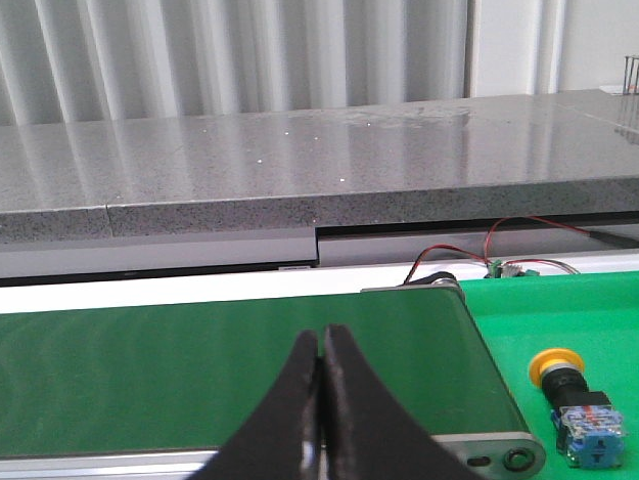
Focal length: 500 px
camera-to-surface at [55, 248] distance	594 mm
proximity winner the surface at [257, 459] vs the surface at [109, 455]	the surface at [257, 459]
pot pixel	not in this picture
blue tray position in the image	not in frame
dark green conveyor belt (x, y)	[199, 376]
